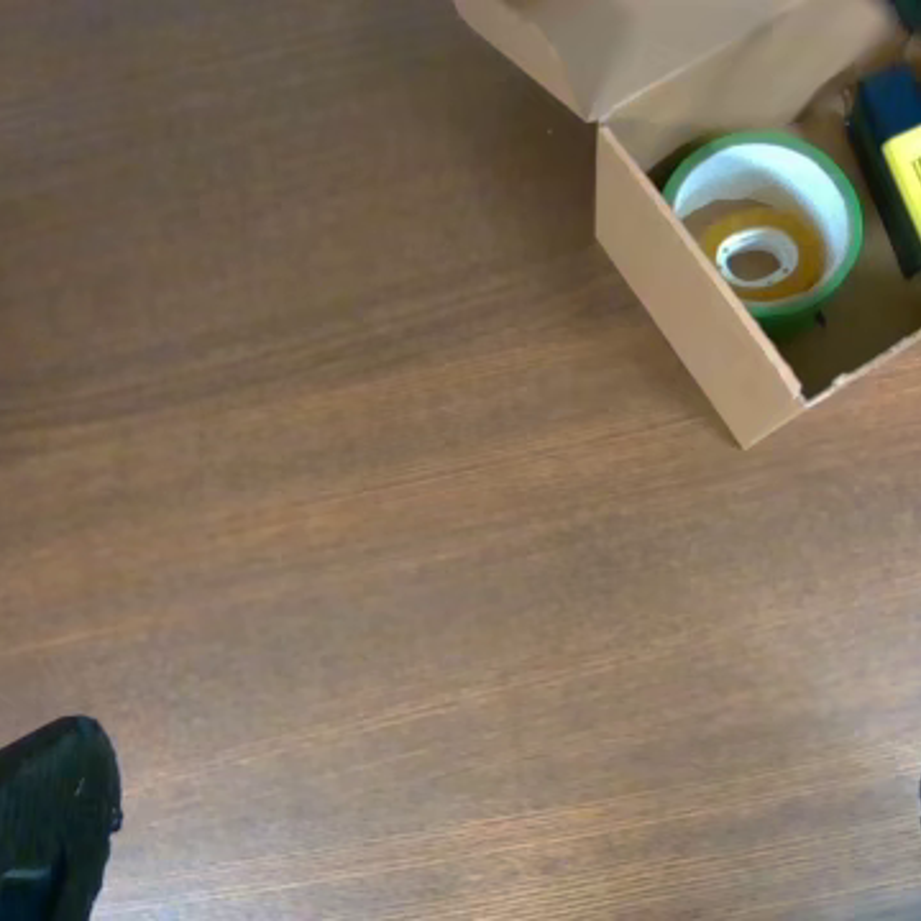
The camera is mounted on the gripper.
### What would it take, sideways and vertically, for the arm to point at the lid? Round it.
1 inch to the right / 3 inches up.

### right shift needed to reach the box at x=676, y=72? (yes/no)
Yes.

### Determine if the end effector, advanced 7 inches along its pointing direction, would still be short of the lid. (yes/no)
Yes.

### The small yellow tape roll: still ahead of the fingertips after they advance 6 inches in the direction they face? (yes/no)
Yes.

### How far forward must the end effector still travel before its fingertips draw level with the box? Round it.
~12 inches.

